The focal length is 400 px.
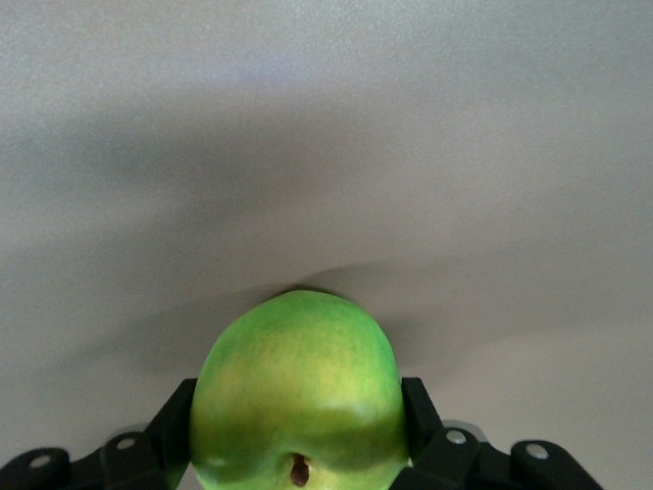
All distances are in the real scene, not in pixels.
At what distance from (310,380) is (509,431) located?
155 millimetres

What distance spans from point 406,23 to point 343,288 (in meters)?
0.10

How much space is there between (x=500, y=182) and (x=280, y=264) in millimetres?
93

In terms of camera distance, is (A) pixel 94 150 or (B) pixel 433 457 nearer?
(B) pixel 433 457

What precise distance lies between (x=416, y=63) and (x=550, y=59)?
46 mm

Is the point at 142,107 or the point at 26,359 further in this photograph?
the point at 26,359

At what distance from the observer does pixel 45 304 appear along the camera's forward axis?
6.56 inches

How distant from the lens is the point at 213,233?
15.6 centimetres

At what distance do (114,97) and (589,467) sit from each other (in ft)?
1.01

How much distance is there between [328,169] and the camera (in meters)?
0.15

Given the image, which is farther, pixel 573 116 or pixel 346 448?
pixel 573 116

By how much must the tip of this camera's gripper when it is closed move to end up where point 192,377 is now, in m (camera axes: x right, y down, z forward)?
(-0.054, 0.003, 0.024)

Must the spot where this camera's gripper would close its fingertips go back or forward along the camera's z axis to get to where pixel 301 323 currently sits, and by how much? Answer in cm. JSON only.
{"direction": "back", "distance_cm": 2.5}

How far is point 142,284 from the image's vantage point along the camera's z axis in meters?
0.17

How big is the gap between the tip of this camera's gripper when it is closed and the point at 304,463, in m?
0.04

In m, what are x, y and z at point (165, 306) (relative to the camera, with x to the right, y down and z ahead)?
(-0.070, 0.026, 0.170)

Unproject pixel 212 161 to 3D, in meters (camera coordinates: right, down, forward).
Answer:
(-0.042, -0.031, 0.144)

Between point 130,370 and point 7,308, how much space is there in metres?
0.06

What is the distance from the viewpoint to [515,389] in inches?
7.96

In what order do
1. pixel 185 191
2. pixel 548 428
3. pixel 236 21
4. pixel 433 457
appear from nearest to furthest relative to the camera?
pixel 433 457, pixel 236 21, pixel 185 191, pixel 548 428

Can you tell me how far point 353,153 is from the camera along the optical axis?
0.14 m

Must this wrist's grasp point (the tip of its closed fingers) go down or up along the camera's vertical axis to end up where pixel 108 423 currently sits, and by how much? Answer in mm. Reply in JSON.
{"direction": "down", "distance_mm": 30}

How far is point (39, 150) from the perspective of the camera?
0.14m

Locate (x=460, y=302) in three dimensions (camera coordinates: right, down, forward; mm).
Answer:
(59, 25, 177)

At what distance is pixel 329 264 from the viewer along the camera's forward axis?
0.17 meters

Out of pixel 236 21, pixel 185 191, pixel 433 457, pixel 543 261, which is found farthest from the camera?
pixel 543 261

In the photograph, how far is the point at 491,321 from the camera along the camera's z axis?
18.2 centimetres
